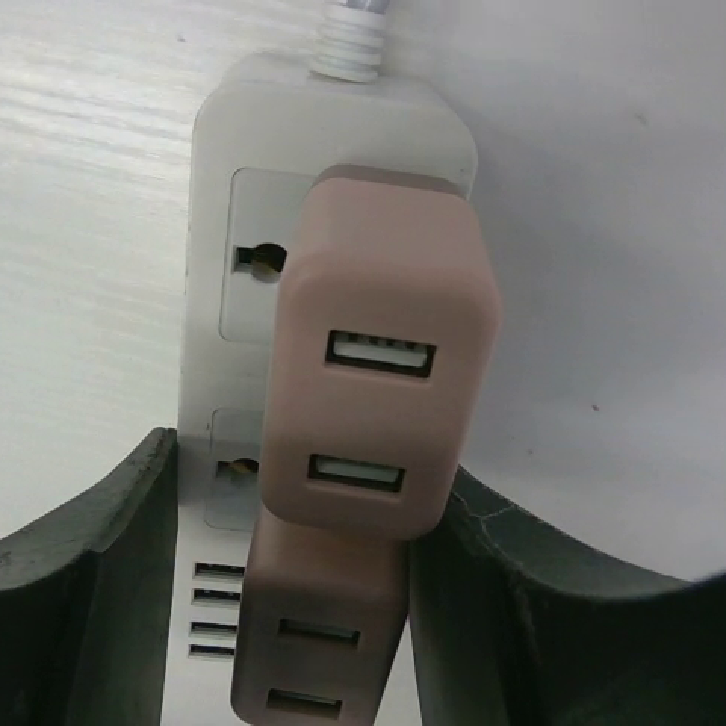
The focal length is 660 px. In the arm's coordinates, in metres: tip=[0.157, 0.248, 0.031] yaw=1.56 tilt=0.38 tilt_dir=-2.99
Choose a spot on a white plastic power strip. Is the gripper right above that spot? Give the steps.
White plastic power strip: pixel (263, 136)
Spot straight below the gripper: (290, 438)
Gap right in the image ≈ -0.004 m
Gap up in the image ≈ 0.068 m
Image right, in the arm's axes = (cos(yaw), sin(yaw)) = (cos(1.56), sin(1.56)) = (0.011, 1.000)
Image up, in the arm's axes = (-sin(yaw), cos(yaw)) = (-1.000, 0.011)
Move = gap right × image right + gap up × image up = -0.004 × (0.011, 1.000) + 0.068 × (-1.000, 0.011) = (-0.068, -0.003) m
Goal = tip + move = (0.157, 0.248) + (-0.068, -0.003) = (0.089, 0.245) m
Length of the move = √((-0.068)² + (-0.003)²) = 0.068 m
Lined up (within 0.02 m)? 0.068 ≥ 0.02, so no
